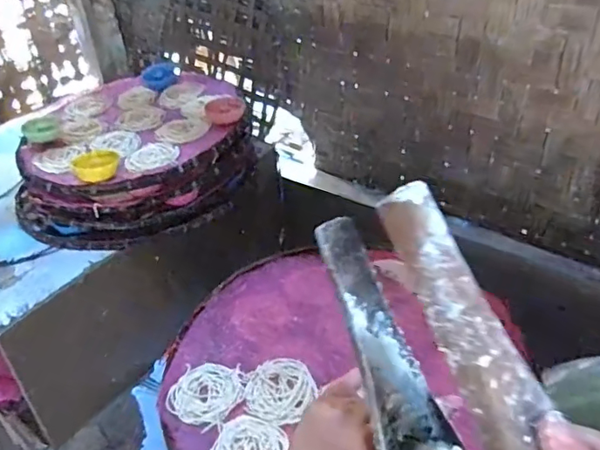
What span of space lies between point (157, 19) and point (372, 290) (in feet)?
3.869

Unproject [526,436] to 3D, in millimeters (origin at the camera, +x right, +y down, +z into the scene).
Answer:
(89, 83, 228)

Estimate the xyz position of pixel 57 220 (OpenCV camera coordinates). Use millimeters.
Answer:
(-349, -9, 726)

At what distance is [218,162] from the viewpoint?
2.401 feet

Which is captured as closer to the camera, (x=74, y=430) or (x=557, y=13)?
(x=557, y=13)

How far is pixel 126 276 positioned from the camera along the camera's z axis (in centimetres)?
74.8

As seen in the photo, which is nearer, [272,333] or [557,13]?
[272,333]

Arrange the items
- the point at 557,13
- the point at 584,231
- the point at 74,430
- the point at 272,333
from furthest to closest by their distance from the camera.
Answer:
the point at 584,231 → the point at 74,430 → the point at 557,13 → the point at 272,333

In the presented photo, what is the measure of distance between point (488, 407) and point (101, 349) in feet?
2.146

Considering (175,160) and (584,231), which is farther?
(584,231)

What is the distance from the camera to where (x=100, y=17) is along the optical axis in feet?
4.286

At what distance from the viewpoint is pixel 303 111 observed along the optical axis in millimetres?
1097

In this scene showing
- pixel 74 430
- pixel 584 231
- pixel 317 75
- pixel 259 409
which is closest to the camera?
pixel 259 409

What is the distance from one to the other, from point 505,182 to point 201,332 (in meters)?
0.554

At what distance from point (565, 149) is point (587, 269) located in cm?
20.3

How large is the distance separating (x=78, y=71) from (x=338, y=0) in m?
0.854

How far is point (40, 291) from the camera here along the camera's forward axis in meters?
0.667

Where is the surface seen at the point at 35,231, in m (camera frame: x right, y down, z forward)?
(-0.392, 0.008, 0.747)

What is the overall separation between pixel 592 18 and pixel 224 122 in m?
0.498

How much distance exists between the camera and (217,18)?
3.558ft

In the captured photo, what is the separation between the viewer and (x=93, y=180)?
669mm

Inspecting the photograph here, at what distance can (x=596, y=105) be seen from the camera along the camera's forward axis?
0.727 meters

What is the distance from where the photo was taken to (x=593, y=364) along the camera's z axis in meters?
0.625
